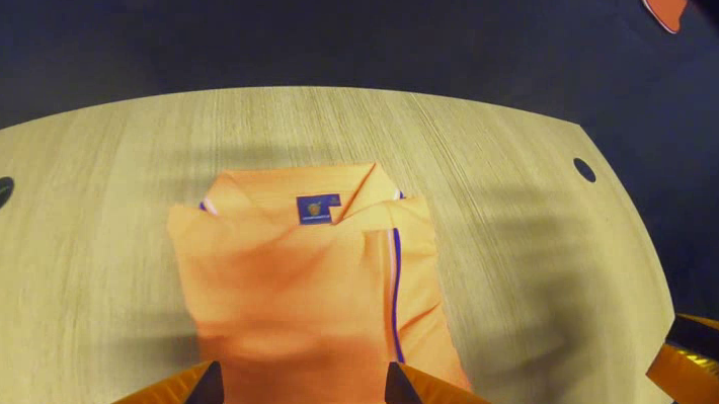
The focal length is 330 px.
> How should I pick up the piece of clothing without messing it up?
Support it from underneath and lift it gently so that it stays folded.
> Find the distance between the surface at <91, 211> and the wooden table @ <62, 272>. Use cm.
8.0
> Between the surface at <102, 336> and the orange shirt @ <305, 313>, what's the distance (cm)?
17.7
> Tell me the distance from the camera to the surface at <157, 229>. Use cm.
25.3
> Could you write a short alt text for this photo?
A folded garment lies on a pale wood-grain table, with gripper tips showing at the bottom edge.
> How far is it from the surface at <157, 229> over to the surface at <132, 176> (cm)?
8.7
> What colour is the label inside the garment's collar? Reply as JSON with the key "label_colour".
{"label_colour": "dark blue"}
